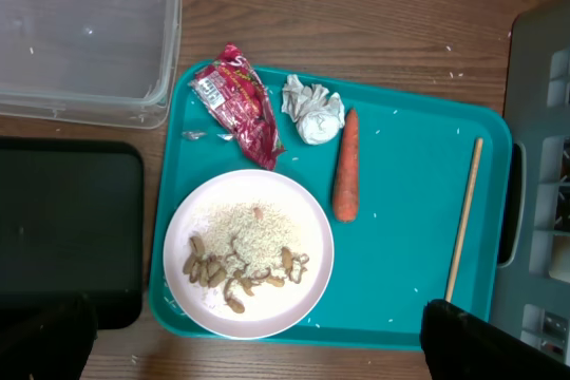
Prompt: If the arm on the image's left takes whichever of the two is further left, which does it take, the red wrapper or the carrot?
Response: the red wrapper

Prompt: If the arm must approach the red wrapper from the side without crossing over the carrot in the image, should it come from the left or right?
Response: left

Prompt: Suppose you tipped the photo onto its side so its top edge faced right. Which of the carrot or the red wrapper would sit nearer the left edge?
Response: the carrot

